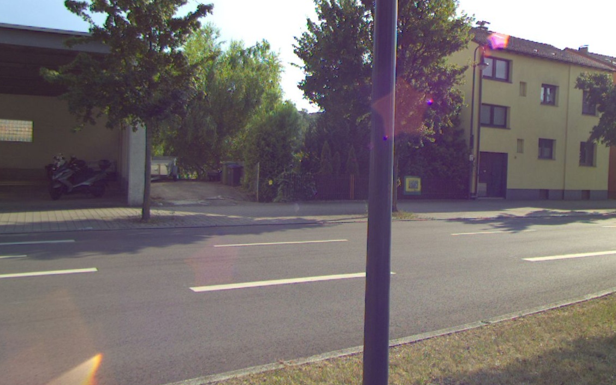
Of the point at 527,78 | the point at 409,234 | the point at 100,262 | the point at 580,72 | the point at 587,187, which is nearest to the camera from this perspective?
the point at 100,262

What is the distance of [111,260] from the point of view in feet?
27.0

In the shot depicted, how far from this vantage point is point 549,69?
89.4ft

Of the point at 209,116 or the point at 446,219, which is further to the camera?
the point at 209,116

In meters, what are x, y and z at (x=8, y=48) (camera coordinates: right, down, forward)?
(-10.56, -4.91, 19.40)

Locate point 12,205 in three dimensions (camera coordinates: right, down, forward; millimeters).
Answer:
(-8384, 349, 15765)

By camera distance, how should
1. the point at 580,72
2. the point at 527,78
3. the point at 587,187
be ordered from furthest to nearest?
the point at 587,187 → the point at 527,78 → the point at 580,72

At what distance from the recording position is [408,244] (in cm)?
1055

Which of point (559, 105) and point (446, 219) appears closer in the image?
point (446, 219)

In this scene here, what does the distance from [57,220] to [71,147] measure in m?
23.1

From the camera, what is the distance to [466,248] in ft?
33.8

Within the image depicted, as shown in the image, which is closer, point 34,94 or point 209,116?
point 209,116

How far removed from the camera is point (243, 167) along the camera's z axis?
23.7 meters

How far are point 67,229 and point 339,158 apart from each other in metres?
16.6

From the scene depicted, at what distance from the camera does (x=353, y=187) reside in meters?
22.7

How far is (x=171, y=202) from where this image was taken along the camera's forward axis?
58.6 feet

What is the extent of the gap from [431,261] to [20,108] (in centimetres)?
3172

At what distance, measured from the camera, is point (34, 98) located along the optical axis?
33.4 metres

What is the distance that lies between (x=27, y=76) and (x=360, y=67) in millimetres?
18562

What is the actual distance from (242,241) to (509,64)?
20.3 m

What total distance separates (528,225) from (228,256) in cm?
944

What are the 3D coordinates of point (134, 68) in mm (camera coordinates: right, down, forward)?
(-4432, -3060, 13899)

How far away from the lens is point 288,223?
13.9m
